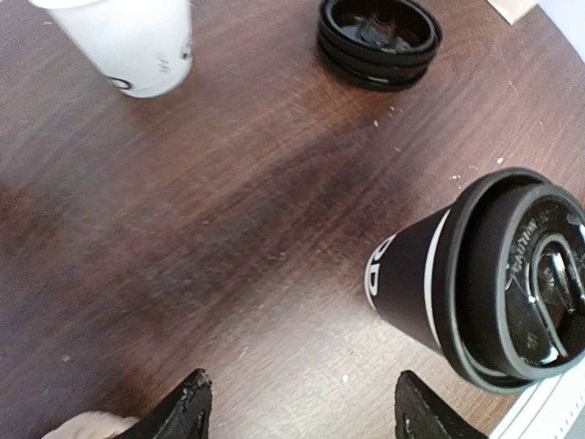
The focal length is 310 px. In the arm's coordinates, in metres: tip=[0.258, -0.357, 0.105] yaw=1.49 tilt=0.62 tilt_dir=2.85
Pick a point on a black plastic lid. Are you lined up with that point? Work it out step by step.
Black plastic lid: pixel (403, 29)
Where the gripper would land if lowered vertically: (280, 339)
Error right in the picture ≈ 0.085 m
Error up in the picture ≈ 0.224 m
Picture right, in the arm's axes = (cos(yaw), sin(yaw)) = (cos(1.49), sin(1.49)) = (0.081, 0.997)
Picture up, in the arm's axes = (-sin(yaw), cos(yaw)) = (-0.997, 0.081)
Move = error right × picture right + error up × picture up = 0.085 × (0.081, 0.997) + 0.224 × (-0.997, 0.081) = (-0.216, 0.103) m
New position = tip + move = (0.258, -0.357) + (-0.216, 0.103) = (0.042, -0.254) m
Length of the move = √((-0.216)² + 0.103²) = 0.239 m
Lined up (within 0.02 m)? 0.239 ≥ 0.02, so no
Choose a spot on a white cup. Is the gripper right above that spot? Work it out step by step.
White cup: pixel (137, 40)
Where the gripper would land if lowered vertically: (280, 339)
Error right in the picture ≈ -0.088 m
Error up in the picture ≈ 0.157 m
Picture right, in the arm's axes = (cos(yaw), sin(yaw)) = (cos(1.49), sin(1.49)) = (0.081, 0.997)
Picture up, in the arm's axes = (-sin(yaw), cos(yaw)) = (-0.997, 0.081)
Move = error right × picture right + error up × picture up = -0.088 × (0.081, 0.997) + 0.157 × (-0.997, 0.081) = (-0.164, -0.075) m
New position = tip + move = (0.258, -0.357) + (-0.164, -0.075) = (0.094, -0.432) m
Length of the move = √((-0.164)² + (-0.075)²) = 0.180 m
Lined up (within 0.02 m)? 0.180 ≥ 0.02, so no
